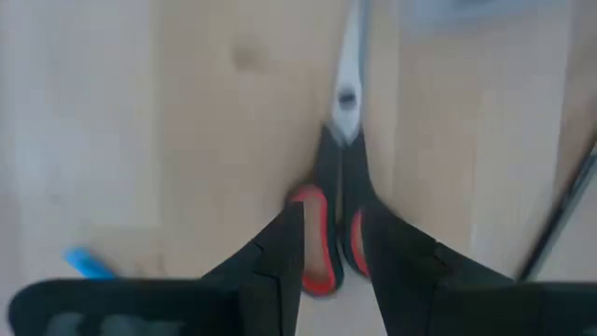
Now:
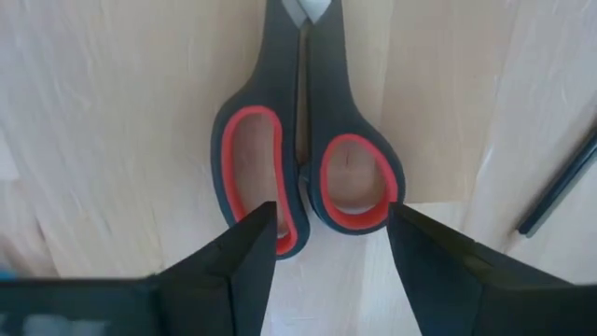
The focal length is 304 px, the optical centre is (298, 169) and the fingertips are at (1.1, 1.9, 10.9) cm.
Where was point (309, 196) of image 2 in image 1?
[344, 253]
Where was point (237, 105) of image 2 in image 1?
[298, 185]
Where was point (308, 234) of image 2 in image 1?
[344, 278]
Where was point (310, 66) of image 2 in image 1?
[344, 167]
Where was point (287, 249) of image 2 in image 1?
[329, 289]
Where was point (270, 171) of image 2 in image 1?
[318, 235]
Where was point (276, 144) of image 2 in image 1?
[322, 214]
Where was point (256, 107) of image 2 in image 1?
[310, 185]
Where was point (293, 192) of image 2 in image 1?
[333, 250]
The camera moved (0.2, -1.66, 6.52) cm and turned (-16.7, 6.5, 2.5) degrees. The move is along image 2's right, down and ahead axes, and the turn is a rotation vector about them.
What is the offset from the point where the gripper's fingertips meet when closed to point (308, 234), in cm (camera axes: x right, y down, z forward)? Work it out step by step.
Match in image 1: (344, 278)
Lens distortion: small
Corrected for the turn = (344, 278) rotated by (16.7, -6.5, -2.5) degrees = (310, 183)
Disparity in y = 183 - 234 = -51 px
Pixels from centre = 183 - 169 = 14 px
Depth = (focal length * move down - pixels from centre * move ahead) / disparity = (304 * (-1.66) - 14 * 6.52) / (-51) = (-504.64 - 91.28) / (-51) = -595.92 / (-51) = 11.7 cm
Right of the camera = (x - centre x) * depth / focal length = (308 - 298) * 11.7 / 304 = 0.4 cm
Down from the camera = (y - centre y) * depth / focal length = (234 - 169) * 11.7 / 304 = 2.5 cm
Offset = (right, down, depth) - fingertips = (0.4, 2.5, 11.7) - (1.1, 1.9, 10.9) = (-0.7, 0.6, 0.8) cm
Would the fingertips close on that exact spot? yes
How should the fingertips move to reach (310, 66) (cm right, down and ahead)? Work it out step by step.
Match in image 1: (344, 167)
Lens distortion: small
Corrected for the turn = (344, 167) rotated by (16.7, -6.5, -2.5) degrees = (308, 75)
Disparity in y = 75 - 66 = 9 px, too small to triangulate
Depth: about 9.9 cm
Right of the camera = (x - centre x) * depth / focal length = (310 - 298) * 9.9 / 304 = 0.4 cm
Down from the camera = (y - centre y) * depth / focal length = (66 - 169) * 9.9 / 304 = -3.4 cm
Offset = (right, down, depth) - fingertips = (0.4, -3.4, 9.9) - (1.1, 1.9, 10.9) = (-0.7, -5.3, -1.0) cm
Would the fingertips close on that exact spot? no
